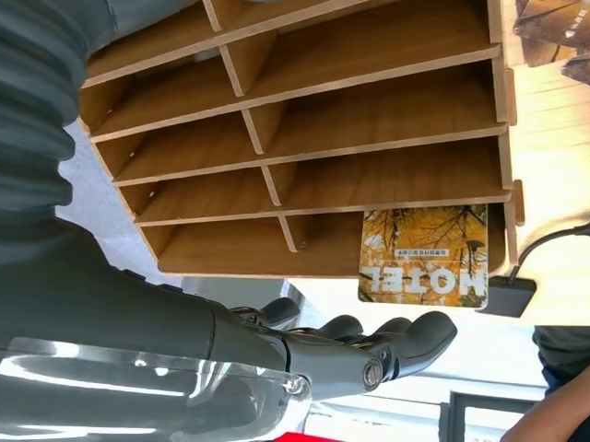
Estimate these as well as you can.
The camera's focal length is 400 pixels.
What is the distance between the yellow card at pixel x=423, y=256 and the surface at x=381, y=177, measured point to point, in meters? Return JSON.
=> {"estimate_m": 0.038}
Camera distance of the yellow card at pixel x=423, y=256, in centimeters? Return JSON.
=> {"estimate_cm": 16.3}
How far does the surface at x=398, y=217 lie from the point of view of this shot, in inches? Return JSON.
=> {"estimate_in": 6.8}
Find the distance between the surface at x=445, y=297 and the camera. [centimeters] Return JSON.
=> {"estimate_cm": 15.5}
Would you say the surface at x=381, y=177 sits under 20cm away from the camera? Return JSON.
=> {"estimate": true}
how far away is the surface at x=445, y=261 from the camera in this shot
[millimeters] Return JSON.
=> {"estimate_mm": 158}
